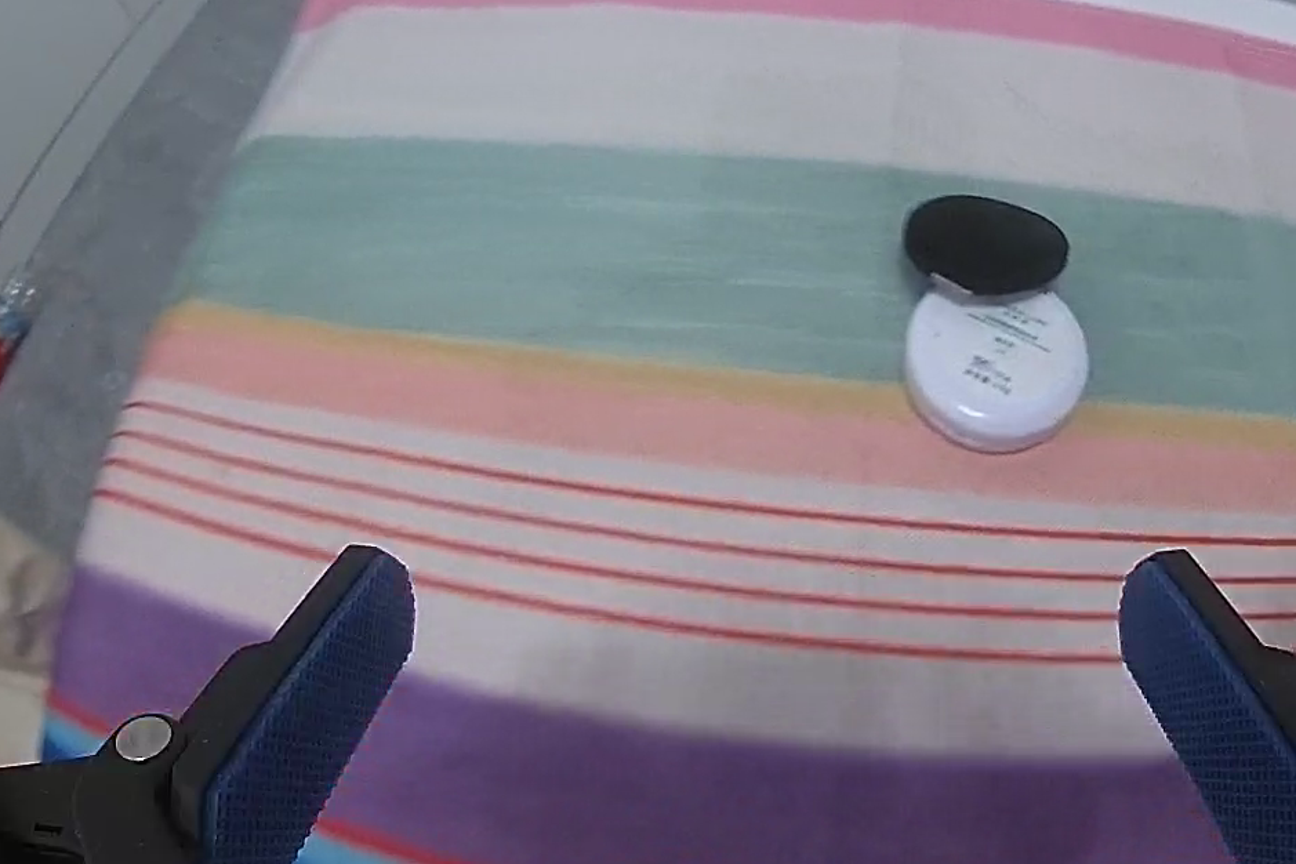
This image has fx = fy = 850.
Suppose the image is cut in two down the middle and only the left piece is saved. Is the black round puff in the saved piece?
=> No
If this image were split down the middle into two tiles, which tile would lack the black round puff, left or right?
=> Left
